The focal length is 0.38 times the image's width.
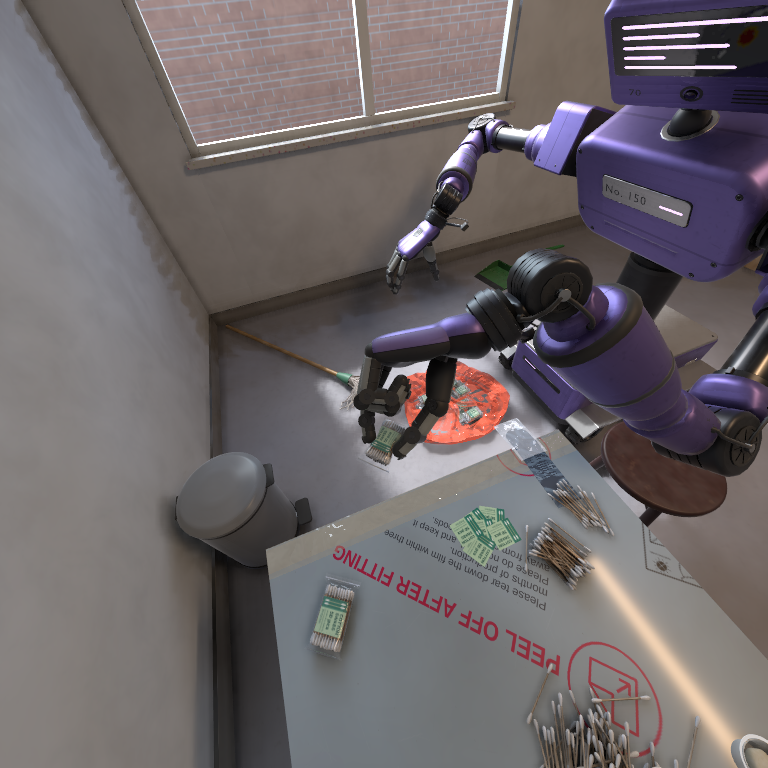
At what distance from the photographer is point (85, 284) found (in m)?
0.876

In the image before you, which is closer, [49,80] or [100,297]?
[100,297]

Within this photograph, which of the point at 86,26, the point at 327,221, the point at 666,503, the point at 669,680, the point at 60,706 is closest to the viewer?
the point at 669,680

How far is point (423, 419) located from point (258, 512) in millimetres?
631

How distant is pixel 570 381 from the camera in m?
0.479

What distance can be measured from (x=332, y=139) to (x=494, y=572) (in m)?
1.871

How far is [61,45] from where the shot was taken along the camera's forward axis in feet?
3.698

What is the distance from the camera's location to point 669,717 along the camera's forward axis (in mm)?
399

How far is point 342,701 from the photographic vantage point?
1.415 feet

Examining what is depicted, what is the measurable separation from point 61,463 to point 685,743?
3.433 ft

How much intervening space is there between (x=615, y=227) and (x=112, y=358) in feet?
5.048

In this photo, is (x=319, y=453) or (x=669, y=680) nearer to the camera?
(x=669, y=680)

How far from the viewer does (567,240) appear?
2.404 metres

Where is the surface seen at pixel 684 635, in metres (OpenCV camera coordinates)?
(0.420, 0.351, 0.448)

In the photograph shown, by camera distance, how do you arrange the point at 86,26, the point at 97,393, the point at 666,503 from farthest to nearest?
the point at 86,26
the point at 666,503
the point at 97,393

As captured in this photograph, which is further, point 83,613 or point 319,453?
point 319,453

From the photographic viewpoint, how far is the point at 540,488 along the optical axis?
0.598m

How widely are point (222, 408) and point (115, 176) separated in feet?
3.439

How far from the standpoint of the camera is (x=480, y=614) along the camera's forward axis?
48.1 centimetres

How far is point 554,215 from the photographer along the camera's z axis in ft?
7.864

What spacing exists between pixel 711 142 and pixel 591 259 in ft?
5.567

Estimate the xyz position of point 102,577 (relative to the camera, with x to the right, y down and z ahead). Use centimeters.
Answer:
(-54.6, 37.5, 62.2)

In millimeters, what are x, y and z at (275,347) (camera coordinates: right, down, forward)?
(-611, -206, 1806)
